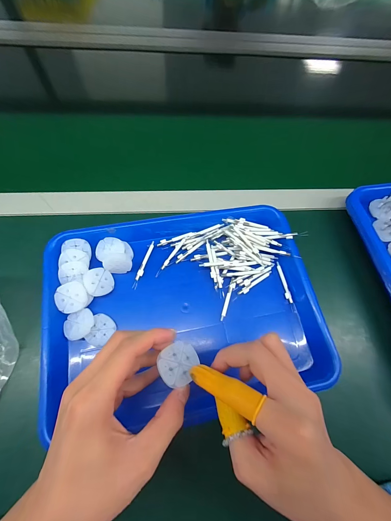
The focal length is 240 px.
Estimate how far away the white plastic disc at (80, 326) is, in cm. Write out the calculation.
Edges: (78, 311), (78, 340)
Real size ~ 3.4 cm
Apparent size = 340 - 311 = 29 px
Distance from the camera = focal length * real size / apparent size = 240 * 3.4 / 29 = 28.1 cm
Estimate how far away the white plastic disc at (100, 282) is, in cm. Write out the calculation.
Edges: (82, 282), (114, 282)
Real size ~ 4.0 cm
Apparent size = 114 - 82 = 32 px
Distance from the camera = focal length * real size / apparent size = 240 * 4.0 / 32 = 30.0 cm
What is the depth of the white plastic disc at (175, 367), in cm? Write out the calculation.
Edges: (177, 340), (177, 388)
Real size ~ 4.2 cm
Apparent size = 388 - 340 = 48 px
Distance from the camera = focal length * real size / apparent size = 240 * 4.2 / 48 = 21.0 cm
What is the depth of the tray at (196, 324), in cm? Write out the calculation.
Edges: (39, 401), (339, 356)
Real size ~ 38.9 cm
Apparent size = sqrt((339 - 39)**2 + (401 - 356)**2) = 303 px
Distance from the camera = focal length * real size / apparent size = 240 * 38.9 / 303 = 30.8 cm
